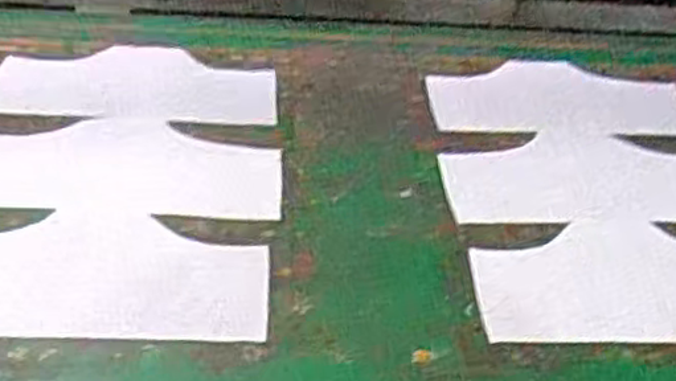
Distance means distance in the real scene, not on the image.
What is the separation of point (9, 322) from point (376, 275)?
30.5 centimetres

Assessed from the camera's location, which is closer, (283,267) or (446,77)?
(283,267)

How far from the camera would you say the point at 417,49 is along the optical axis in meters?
1.125

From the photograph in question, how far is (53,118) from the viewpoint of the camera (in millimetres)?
921

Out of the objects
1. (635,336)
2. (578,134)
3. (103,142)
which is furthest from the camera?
(578,134)

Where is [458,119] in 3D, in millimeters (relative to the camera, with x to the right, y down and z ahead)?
(136, -80, 969)

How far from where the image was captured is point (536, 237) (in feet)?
2.706

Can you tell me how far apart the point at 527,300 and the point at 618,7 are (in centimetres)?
63.0

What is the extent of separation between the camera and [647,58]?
1169mm

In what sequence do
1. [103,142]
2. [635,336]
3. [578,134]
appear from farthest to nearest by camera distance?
1. [578,134]
2. [103,142]
3. [635,336]

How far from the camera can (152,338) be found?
678 mm

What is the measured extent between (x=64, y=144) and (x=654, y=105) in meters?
0.680

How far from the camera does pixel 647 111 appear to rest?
1.019 meters

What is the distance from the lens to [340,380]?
65.2 cm

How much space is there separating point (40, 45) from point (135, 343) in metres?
0.497

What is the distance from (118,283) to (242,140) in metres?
0.230

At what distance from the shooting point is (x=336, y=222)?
80.8cm

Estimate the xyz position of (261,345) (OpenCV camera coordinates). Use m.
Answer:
(-0.061, 0.123, 0.676)

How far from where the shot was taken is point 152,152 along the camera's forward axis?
0.869 metres

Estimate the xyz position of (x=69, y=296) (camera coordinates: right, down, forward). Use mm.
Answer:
(-222, 88, 710)

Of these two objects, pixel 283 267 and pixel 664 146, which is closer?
pixel 283 267

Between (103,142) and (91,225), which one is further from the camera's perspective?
(103,142)

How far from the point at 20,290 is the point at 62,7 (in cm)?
55.3
